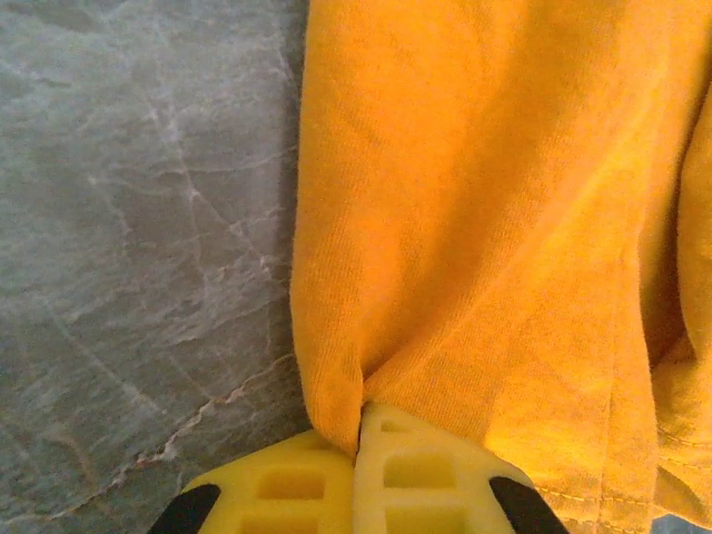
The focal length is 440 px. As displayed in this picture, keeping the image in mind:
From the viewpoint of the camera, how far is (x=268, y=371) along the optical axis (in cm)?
8.6

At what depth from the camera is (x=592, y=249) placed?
11.5 cm

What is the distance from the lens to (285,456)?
7.3cm

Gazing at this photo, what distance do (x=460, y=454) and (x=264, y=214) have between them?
0.053 meters

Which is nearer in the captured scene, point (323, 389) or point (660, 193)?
point (323, 389)

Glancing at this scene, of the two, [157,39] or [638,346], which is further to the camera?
[638,346]

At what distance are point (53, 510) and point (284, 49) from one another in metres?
0.089

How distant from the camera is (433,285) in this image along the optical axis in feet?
0.314

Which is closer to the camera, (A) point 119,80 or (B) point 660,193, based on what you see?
(A) point 119,80

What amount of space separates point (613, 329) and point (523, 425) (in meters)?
0.038

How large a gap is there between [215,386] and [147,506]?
1.02 inches

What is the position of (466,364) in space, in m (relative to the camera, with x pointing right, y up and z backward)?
(0.026, -0.022, -0.100)

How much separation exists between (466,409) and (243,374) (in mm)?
51

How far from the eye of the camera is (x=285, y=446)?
0.077 m

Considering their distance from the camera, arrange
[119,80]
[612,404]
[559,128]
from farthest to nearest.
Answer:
[612,404], [559,128], [119,80]

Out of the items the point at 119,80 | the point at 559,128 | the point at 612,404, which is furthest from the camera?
the point at 612,404

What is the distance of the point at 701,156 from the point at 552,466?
9.9 centimetres

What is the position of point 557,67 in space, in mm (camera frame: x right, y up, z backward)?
(45, 43, -94)

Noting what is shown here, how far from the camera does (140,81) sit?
68mm

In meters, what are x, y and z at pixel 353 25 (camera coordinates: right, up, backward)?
(0.000, 0.043, -0.077)

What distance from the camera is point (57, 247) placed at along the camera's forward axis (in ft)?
0.224

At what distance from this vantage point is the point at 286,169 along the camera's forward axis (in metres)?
0.079

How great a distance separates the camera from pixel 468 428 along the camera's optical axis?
10.1 centimetres
